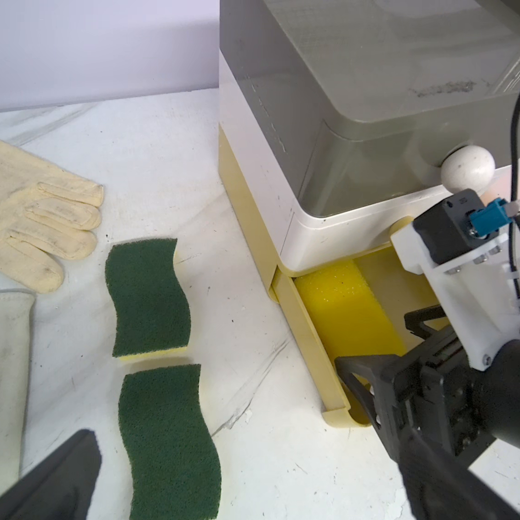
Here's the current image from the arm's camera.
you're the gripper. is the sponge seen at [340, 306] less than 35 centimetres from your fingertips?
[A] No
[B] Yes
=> [B] Yes
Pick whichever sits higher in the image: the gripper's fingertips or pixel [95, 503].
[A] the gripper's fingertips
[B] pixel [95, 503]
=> [A] the gripper's fingertips
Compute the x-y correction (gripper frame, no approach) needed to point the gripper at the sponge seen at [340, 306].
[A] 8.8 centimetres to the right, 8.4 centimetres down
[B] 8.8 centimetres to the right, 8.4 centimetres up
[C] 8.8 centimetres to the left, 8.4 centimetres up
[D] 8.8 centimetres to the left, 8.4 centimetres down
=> [A] 8.8 centimetres to the right, 8.4 centimetres down
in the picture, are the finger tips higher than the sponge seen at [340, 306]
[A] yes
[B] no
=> [B] no
